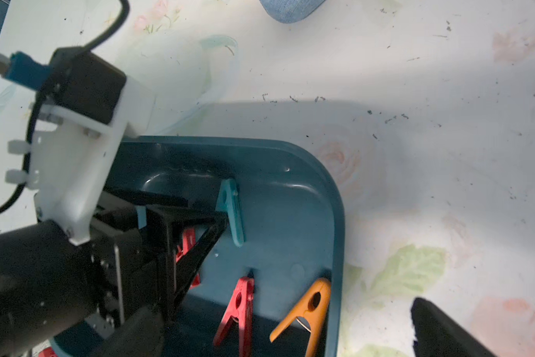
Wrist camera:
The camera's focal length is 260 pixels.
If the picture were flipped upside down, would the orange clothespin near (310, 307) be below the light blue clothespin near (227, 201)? No
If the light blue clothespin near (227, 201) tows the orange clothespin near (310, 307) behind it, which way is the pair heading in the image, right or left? Left
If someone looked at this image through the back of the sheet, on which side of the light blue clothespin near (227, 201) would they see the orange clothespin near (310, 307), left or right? Left
